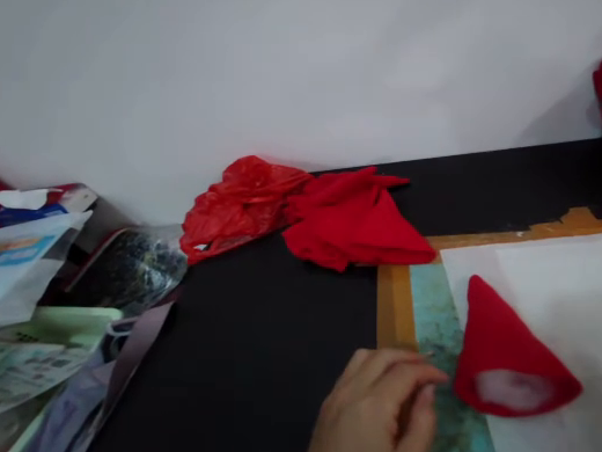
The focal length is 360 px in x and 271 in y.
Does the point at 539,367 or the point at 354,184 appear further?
the point at 354,184

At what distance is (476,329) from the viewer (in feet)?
1.205

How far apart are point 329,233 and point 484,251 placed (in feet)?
0.681

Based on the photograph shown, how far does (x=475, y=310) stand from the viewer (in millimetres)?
390

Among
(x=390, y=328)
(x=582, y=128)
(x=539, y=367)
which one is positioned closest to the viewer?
(x=539, y=367)

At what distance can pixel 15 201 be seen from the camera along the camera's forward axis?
0.840 m

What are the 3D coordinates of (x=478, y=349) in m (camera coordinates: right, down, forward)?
(0.162, 0.146, 0.350)

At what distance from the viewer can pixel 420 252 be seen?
18.54 inches

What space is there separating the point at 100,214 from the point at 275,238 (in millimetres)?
589

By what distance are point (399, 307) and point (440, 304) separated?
0.047 metres

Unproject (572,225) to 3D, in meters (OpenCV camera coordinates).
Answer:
(0.361, 0.003, 0.450)

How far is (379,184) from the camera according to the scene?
0.571 m

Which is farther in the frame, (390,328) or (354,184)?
(354,184)

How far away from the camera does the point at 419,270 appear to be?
18.82 inches

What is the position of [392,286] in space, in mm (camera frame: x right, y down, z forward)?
(116, 98, 475)

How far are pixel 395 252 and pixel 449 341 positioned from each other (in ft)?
0.441

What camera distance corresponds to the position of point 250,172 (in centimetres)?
65.5

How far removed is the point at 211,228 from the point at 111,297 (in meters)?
0.431

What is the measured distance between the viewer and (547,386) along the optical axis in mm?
324

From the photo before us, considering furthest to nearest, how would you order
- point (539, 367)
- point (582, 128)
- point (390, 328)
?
point (582, 128), point (390, 328), point (539, 367)

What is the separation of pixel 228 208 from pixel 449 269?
0.383m

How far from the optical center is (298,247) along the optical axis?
0.530m
